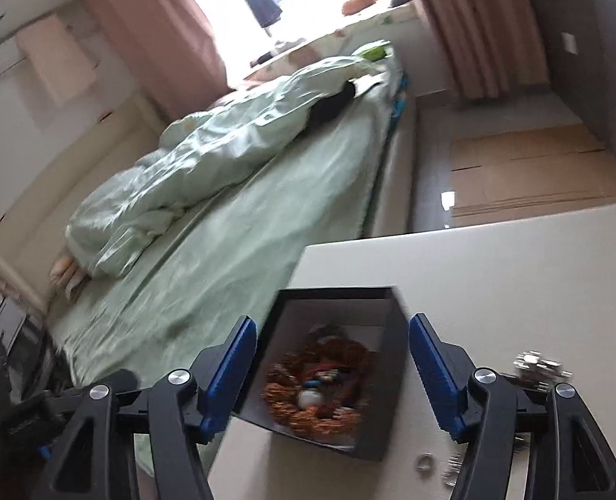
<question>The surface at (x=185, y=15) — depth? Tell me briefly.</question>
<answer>Along the camera's viewing axis, the surface at (x=185, y=15) is 1.320 m out.</answer>
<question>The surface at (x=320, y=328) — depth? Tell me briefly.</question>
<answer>Along the camera's viewing axis, the surface at (x=320, y=328) is 0.272 m out.</answer>
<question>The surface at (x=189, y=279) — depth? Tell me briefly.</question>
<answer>Along the camera's viewing axis, the surface at (x=189, y=279) is 0.486 m out.</answer>
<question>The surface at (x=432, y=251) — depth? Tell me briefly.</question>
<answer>Along the camera's viewing axis, the surface at (x=432, y=251) is 0.272 m out.</answer>
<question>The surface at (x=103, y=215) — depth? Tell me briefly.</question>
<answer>Along the camera's viewing axis, the surface at (x=103, y=215) is 1.065 m out.</answer>
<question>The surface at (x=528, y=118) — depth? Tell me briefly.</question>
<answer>Along the camera's viewing axis, the surface at (x=528, y=118) is 0.983 m out.</answer>
